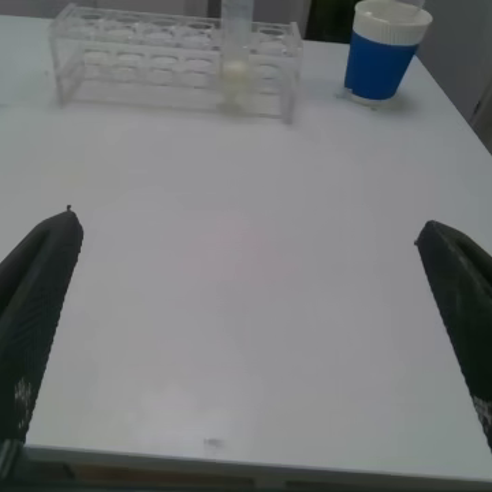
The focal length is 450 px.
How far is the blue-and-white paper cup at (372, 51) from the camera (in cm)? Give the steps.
True span ≈ 6.3 cm
Opposite edges: (349, 48), (412, 57)
Apparent span = sqrt((412 - 349)^2 + (57 - 48)^2) = 64 px
Depth = focal length * true span / apparent span = 450 * 6.3 / 64 = 44.3 cm
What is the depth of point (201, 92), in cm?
45.6
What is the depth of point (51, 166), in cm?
37.3
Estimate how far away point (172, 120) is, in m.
0.44
